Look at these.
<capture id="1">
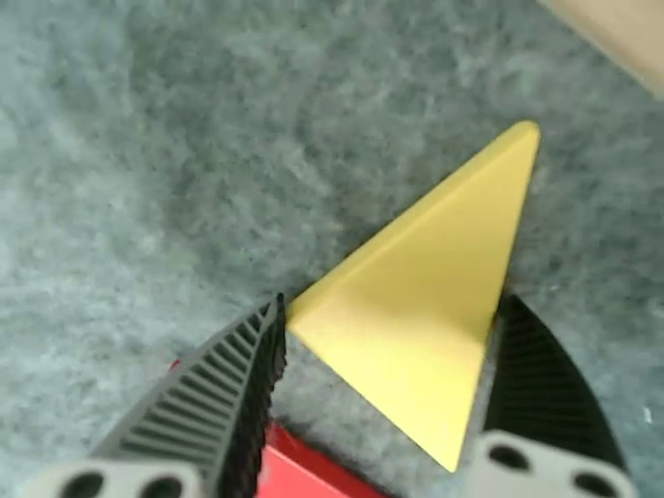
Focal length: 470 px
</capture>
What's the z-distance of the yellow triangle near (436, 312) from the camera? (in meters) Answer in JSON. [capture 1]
{"value_m": 0.119}
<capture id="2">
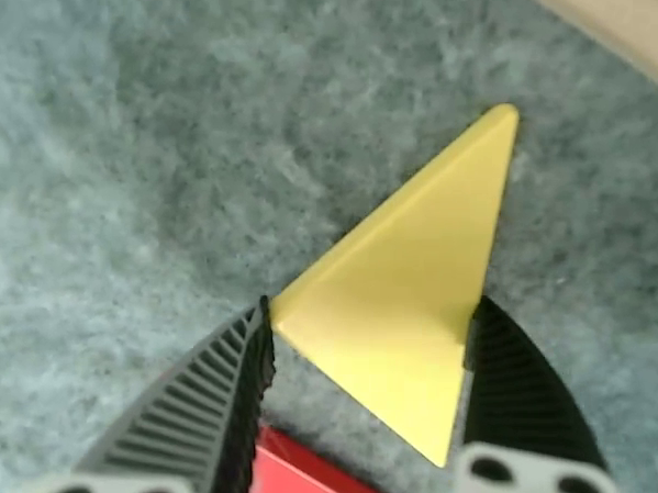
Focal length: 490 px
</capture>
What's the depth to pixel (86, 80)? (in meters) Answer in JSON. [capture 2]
{"value_m": 0.106}
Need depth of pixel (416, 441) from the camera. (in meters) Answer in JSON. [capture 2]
{"value_m": 0.133}
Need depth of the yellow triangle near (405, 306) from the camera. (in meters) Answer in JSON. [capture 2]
{"value_m": 0.118}
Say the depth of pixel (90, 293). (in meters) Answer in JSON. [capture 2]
{"value_m": 0.126}
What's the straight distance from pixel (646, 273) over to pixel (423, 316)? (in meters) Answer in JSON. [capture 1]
{"value_m": 0.058}
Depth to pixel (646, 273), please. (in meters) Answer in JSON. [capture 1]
{"value_m": 0.120}
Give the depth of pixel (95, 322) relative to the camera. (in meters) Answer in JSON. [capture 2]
{"value_m": 0.129}
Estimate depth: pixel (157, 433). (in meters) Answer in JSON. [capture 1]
{"value_m": 0.082}
